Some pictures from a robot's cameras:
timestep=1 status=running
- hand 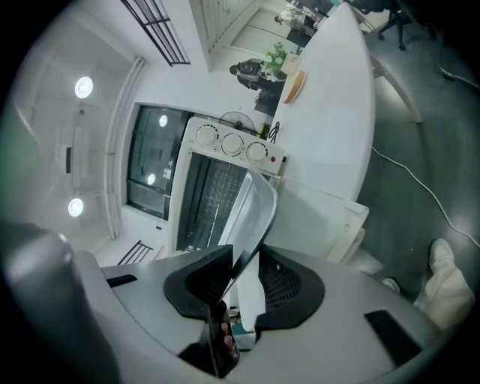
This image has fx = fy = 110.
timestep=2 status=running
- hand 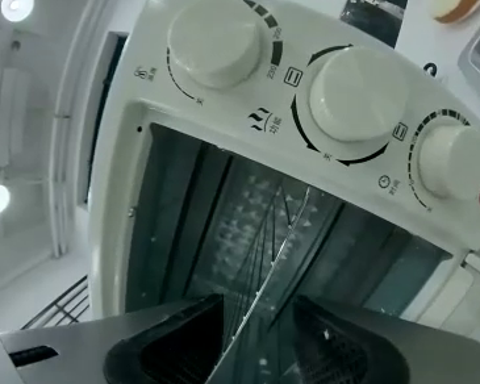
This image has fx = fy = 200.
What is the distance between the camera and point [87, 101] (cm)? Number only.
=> 304.8
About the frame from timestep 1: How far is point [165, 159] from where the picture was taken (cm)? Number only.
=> 284.5
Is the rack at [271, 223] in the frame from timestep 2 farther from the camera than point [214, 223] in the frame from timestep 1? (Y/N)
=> N.
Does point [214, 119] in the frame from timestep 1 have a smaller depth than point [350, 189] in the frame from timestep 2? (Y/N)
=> N.
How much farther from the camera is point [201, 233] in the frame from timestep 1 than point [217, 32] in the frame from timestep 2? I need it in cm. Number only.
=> 38.1
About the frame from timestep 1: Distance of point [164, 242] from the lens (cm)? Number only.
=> 317.8
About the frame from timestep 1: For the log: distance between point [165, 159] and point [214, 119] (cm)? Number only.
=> 182.5
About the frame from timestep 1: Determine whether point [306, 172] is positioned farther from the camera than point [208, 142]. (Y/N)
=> N.
